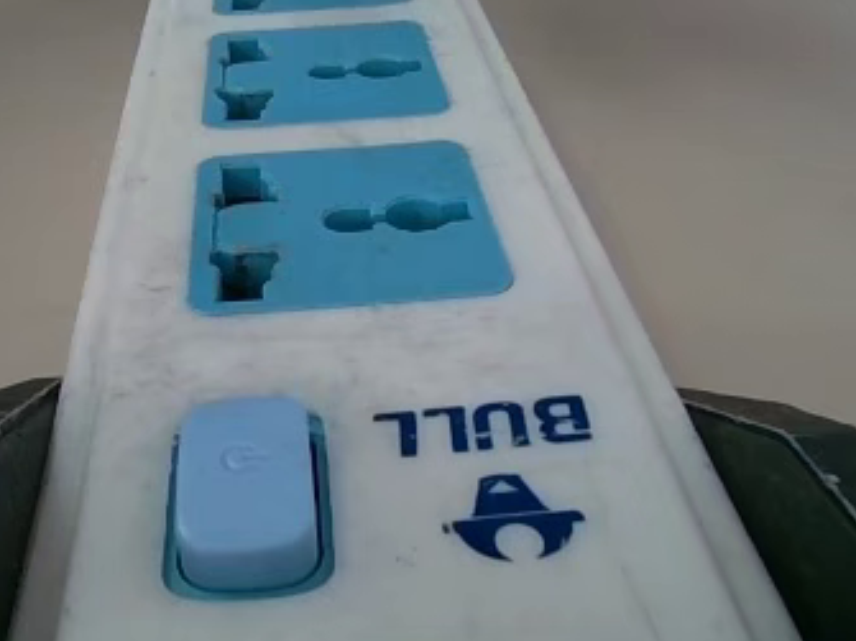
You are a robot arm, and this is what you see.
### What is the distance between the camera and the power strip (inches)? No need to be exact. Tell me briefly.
About 3 inches from the camera.

